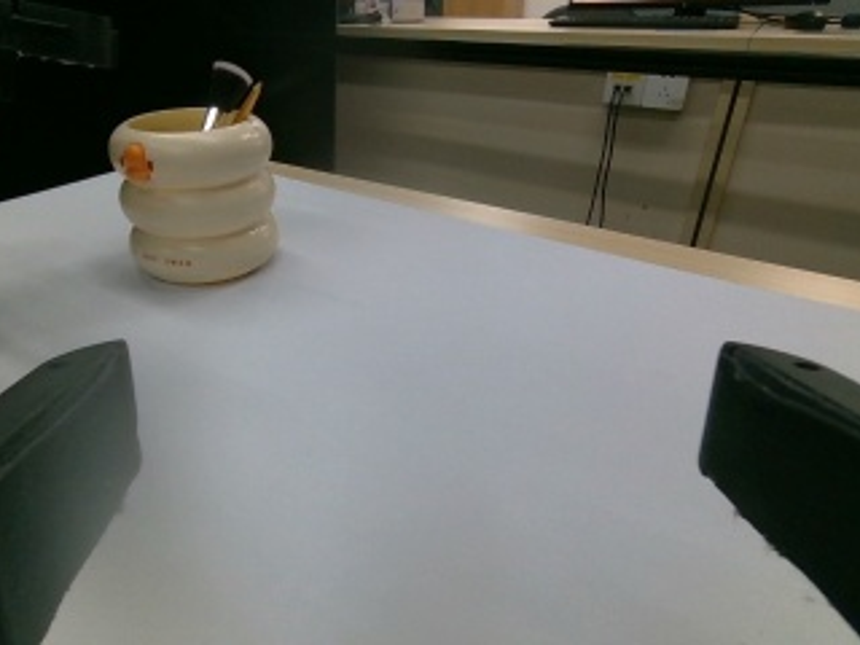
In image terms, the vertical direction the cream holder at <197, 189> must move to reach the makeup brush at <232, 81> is up.
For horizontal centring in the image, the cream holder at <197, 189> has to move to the right.
